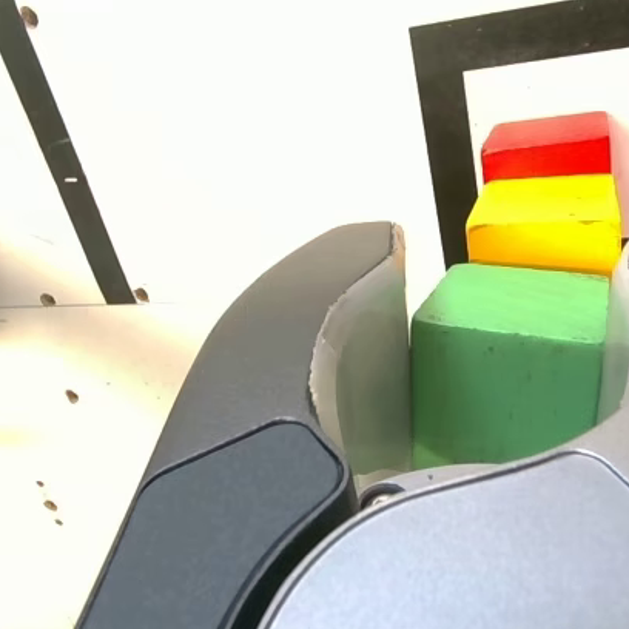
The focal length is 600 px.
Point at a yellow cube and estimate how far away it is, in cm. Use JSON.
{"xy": [557, 222], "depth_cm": 15.6}
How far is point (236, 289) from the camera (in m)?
0.294
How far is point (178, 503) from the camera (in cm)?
6.6
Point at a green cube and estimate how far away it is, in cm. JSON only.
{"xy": [537, 364], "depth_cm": 11.5}
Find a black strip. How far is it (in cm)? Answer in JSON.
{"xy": [2, 14], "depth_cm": 26.0}
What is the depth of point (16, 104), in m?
0.279
